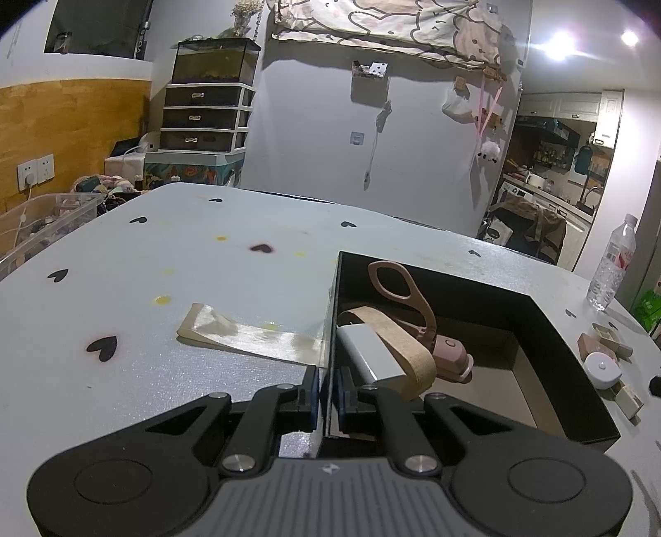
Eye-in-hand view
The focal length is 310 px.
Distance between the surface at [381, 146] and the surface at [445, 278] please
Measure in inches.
44.9 inches
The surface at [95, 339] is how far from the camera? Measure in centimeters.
20.2 centimeters
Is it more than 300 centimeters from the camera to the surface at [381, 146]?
No
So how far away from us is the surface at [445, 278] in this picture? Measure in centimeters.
26.0 centimeters
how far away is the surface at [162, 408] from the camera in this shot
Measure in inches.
6.8 inches
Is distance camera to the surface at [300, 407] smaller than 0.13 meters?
Yes
